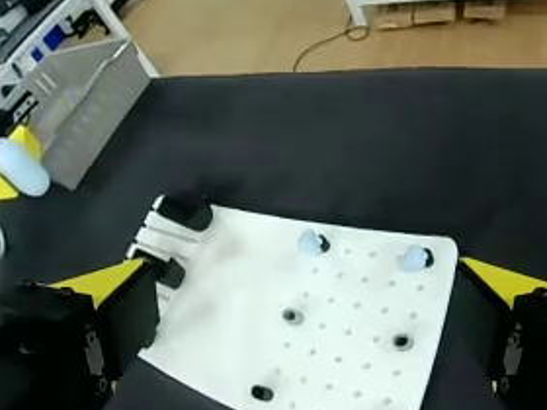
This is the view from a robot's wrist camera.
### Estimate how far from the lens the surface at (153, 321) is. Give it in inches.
4.3 inches

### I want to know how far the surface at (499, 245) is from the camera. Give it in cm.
25.7 centimeters

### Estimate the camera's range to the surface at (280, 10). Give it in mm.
2105 millimeters

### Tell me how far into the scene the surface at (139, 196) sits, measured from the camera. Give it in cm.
46.4 centimeters

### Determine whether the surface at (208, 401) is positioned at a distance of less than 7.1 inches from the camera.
No

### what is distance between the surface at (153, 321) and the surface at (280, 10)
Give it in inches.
89.7 inches

